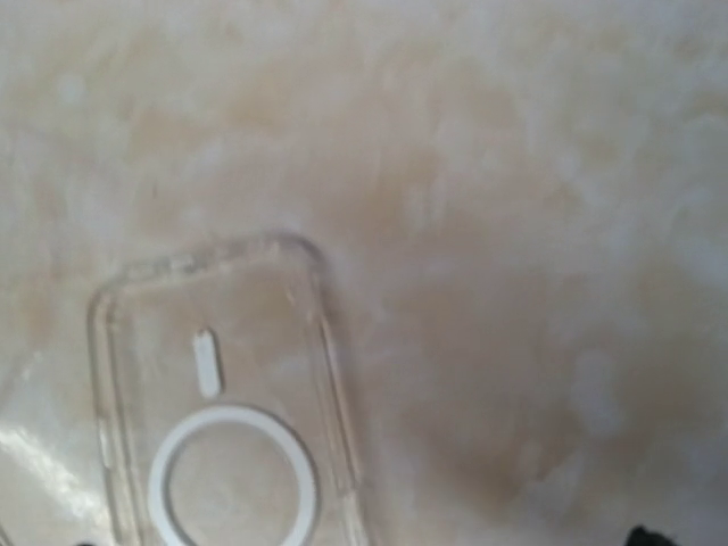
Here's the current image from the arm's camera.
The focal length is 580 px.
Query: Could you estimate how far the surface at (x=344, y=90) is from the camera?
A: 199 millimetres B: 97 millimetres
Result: A
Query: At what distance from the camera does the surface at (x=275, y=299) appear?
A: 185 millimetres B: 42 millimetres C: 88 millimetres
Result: A
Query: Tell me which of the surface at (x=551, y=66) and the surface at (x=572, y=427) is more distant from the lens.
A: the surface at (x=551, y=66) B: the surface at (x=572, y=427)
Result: A
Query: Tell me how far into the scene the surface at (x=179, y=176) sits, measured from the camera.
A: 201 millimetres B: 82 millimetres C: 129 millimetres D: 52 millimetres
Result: A
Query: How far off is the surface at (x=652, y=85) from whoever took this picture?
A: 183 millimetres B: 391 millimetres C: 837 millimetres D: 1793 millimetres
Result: A
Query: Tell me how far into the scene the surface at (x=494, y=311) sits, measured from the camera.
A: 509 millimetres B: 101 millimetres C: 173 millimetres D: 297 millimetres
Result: C
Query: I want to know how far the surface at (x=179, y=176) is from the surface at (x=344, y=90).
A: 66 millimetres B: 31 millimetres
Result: A
